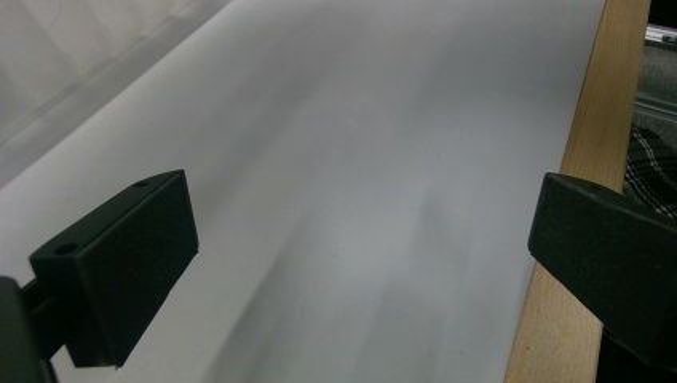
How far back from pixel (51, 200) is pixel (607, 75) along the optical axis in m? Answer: 0.043 meters
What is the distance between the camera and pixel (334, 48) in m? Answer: 0.210 meters
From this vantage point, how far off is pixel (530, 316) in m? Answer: 0.121 meters
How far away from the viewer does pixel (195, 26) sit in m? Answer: 0.224 meters
